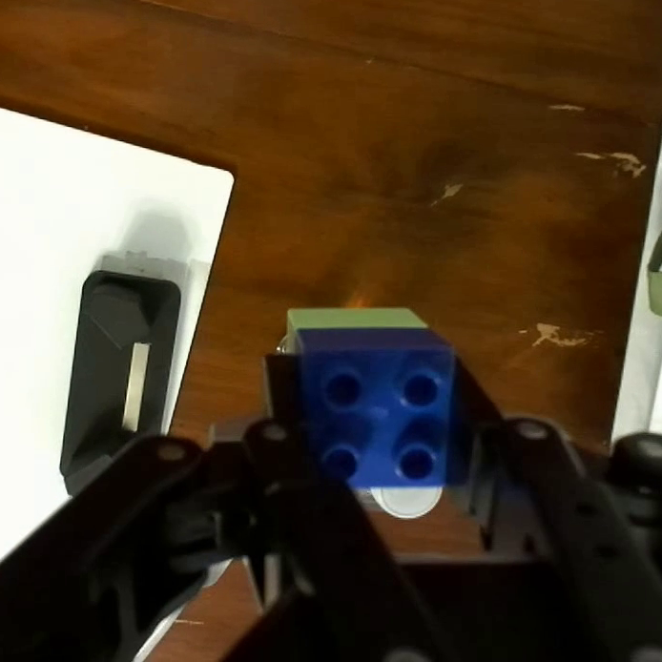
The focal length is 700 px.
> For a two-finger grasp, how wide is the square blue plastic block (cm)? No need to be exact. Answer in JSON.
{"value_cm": 3}
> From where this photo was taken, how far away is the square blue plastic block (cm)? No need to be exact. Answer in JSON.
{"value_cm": 14}
